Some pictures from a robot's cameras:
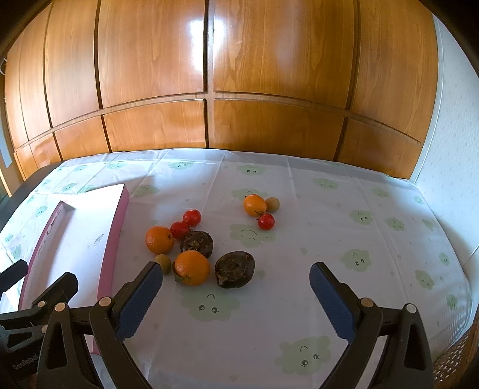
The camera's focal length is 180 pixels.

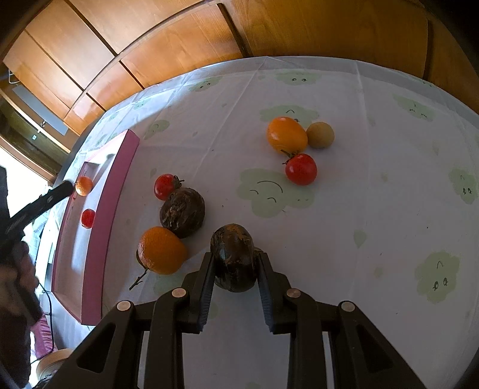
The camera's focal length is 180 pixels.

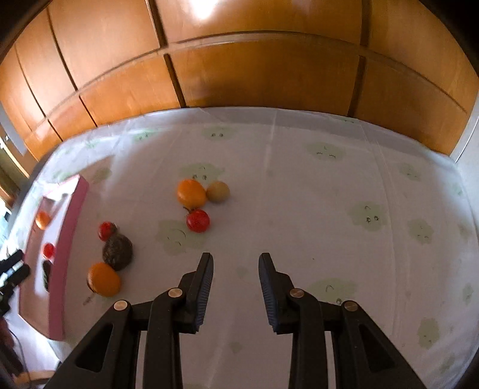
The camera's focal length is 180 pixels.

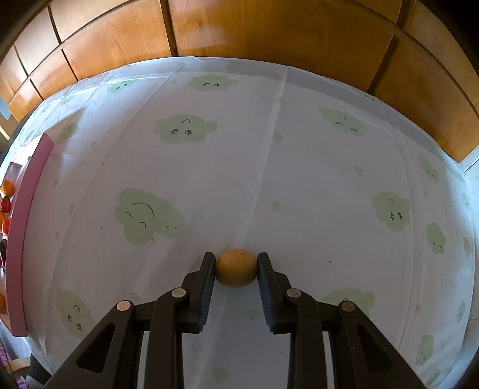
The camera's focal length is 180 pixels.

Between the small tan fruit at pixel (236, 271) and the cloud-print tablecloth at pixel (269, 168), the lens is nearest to the small tan fruit.
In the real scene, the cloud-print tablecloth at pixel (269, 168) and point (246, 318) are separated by 0.119m, point to point.
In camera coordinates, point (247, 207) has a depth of 0.138m.
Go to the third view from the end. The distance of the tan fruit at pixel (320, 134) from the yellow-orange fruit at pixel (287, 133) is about 0.031m.
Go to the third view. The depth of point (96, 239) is 0.210m.
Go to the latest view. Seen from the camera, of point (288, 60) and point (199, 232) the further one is point (288, 60).
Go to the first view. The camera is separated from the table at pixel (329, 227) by 0.288m.
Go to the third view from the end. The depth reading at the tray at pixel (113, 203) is 0.212m.
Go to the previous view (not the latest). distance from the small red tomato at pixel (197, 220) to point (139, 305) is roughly 0.127m
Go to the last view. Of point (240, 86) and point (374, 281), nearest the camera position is point (374, 281).
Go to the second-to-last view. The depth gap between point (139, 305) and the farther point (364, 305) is 0.067m.
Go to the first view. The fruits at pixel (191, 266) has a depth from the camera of 0.189m.
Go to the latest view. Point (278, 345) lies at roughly 0.100m from the camera.
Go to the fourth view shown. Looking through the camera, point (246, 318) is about 0.108m away.
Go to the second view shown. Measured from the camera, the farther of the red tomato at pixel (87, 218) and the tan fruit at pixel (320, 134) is the red tomato.
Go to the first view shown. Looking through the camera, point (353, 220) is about 0.301m away.
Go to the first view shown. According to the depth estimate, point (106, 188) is 0.296m from the camera.
